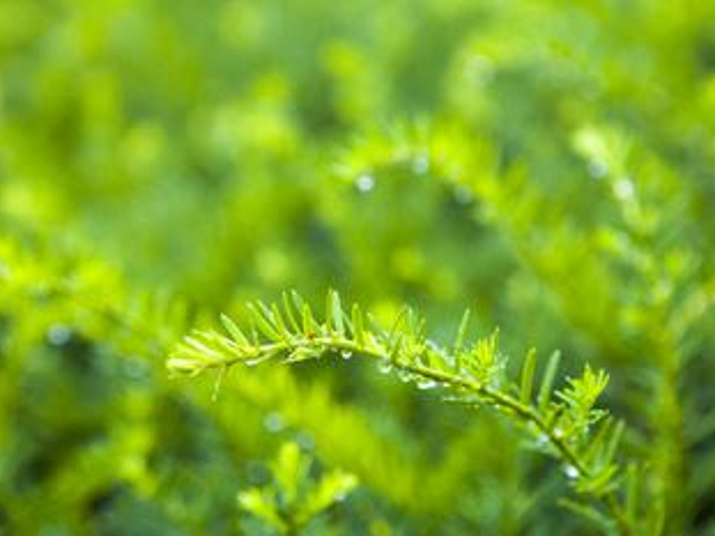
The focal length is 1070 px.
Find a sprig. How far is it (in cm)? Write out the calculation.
Pixel: (421, 371)
Edge pixels: (191, 334), (614, 426)
Size in pixels = sqrt((614 - 191)^2 + (426 - 334)^2) = 433 px
Actual size: about 14.0 cm
Distance = focal length * actual size / size in pixels = 1070 * 14.0 / 433 = 34.6 cm
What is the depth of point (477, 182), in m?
0.465
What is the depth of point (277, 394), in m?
0.459
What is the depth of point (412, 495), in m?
0.468
